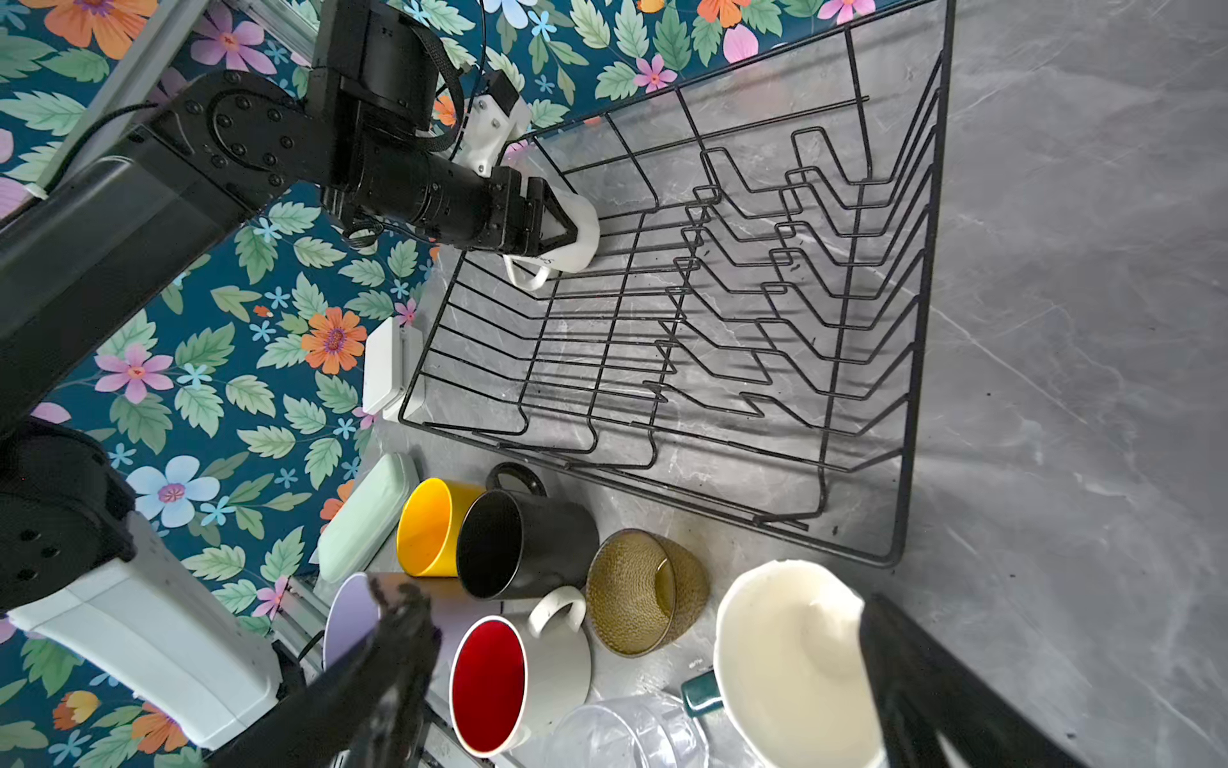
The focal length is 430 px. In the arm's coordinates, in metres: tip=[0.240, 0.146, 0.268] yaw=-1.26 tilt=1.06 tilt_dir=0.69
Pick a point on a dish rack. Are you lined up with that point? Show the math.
Dish rack: at (705, 374)
Spot straight below the gripper: (848, 608)
Offset right in the picture ≈ -0.082 m
Offset up in the picture ≈ 0.182 m
Picture right, in the arm's axes = (cos(yaw), sin(yaw)) = (cos(-1.26), sin(-1.26)) = (0.306, -0.952)
Picture up, in the arm's axes = (-sin(yaw), cos(yaw)) = (0.952, 0.306)
Move = offset right · picture right + offset up · picture up = -0.082 · (0.306, -0.952) + 0.182 · (0.952, 0.306) = (0.148, 0.134) m
New position = tip + move = (0.240, 0.146) + (0.148, 0.134) = (0.388, 0.280) m
Distance to move = √(0.148² + 0.134²) = 0.200 m
Lined up (within 0.02 m)? 0.200 ≥ 0.02, so no
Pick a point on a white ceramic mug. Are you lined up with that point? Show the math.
White ceramic mug: at (526, 644)
Spot straight below the gripper: (848, 608)
Offset right in the picture ≈ -0.211 m
Offset up in the picture ≈ -0.020 m
Picture right, in the arm's axes = (cos(yaw), sin(yaw)) = (cos(-1.26), sin(-1.26)) = (0.306, -0.952)
Picture up, in the arm's axes = (-sin(yaw), cos(yaw)) = (0.952, 0.306)
Move = offset right · picture right + offset up · picture up = -0.211 · (0.306, -0.952) + (-0.020) · (0.952, 0.306) = (-0.084, 0.195) m
New position = tip + move = (0.240, 0.146) + (-0.084, 0.195) = (0.156, 0.341) m
Distance to move = √((-0.084)² + 0.195²) = 0.212 m
Lined up (within 0.02 m)? 0.212 ≥ 0.02, so no
